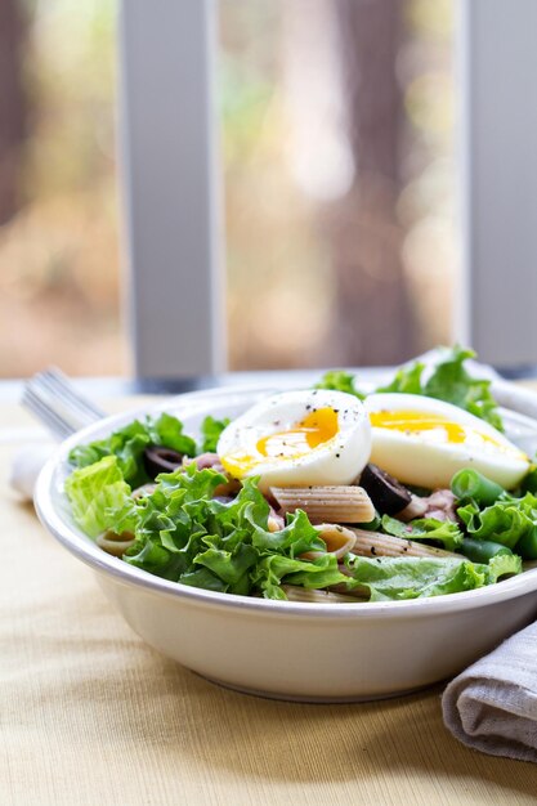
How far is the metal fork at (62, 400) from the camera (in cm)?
87.4
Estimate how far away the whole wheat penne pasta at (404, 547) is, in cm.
73.0
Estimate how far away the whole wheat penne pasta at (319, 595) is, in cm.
70.6
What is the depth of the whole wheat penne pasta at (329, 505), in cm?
73.5
